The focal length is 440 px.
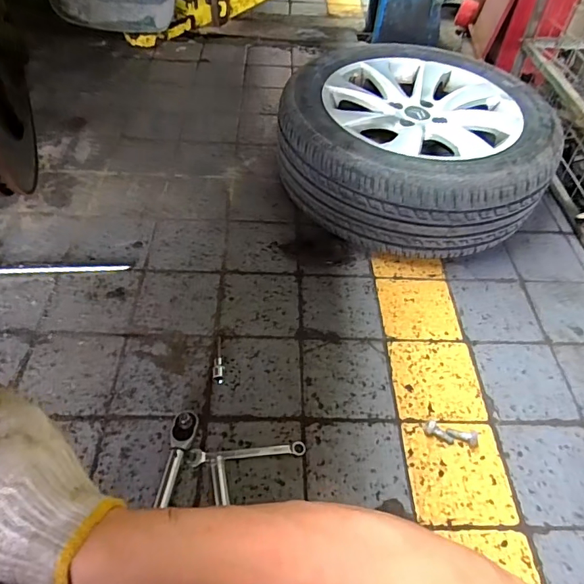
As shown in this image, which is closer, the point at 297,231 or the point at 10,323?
the point at 10,323

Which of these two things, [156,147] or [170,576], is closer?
[170,576]

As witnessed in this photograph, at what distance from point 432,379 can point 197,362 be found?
0.41 metres

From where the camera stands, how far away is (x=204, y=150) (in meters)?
1.16

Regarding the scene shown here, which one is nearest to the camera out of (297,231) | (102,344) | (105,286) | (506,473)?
(506,473)

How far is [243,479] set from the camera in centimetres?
64.9

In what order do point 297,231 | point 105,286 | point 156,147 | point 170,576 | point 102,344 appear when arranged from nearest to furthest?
point 170,576
point 102,344
point 105,286
point 297,231
point 156,147

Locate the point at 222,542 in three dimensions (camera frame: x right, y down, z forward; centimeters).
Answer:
(-4.2, 15.2, 27.0)

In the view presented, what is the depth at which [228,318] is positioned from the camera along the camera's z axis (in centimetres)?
82.4

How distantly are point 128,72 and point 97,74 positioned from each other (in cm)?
9.5

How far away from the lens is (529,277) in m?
0.92

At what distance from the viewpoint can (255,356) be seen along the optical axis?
0.78m

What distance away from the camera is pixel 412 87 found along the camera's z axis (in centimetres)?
106.4

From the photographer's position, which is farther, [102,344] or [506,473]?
[102,344]

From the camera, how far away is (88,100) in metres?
1.27

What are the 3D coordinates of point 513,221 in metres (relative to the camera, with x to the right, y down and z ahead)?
(0.444, -0.142, 0.891)

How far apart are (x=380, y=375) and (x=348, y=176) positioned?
36.6 centimetres

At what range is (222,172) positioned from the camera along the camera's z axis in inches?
43.41

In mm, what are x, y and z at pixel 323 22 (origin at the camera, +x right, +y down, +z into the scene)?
(125, -1081, 1784)

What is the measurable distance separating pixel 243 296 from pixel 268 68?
95.0 cm

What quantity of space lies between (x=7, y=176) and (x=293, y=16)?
1744mm

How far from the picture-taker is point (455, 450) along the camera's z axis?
69.1 centimetres

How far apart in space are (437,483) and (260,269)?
19.54 inches
